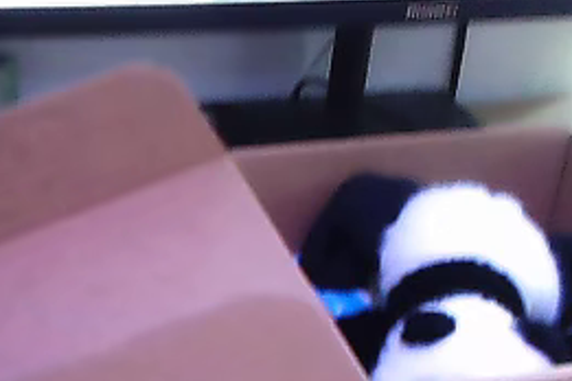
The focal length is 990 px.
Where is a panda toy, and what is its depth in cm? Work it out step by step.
Position in the image: (465, 279)
Edges: (378, 289), (559, 289)
Size in the image = 559 - 378 = 181 px
Physical size ≈ 8.4 cm
Distance from the camera = focal length · physical size / size in the image = 990 · 8.4 / 181 = 45.9 cm
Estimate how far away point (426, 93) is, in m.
0.75
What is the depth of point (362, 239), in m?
0.51
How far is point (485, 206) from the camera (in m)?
0.47
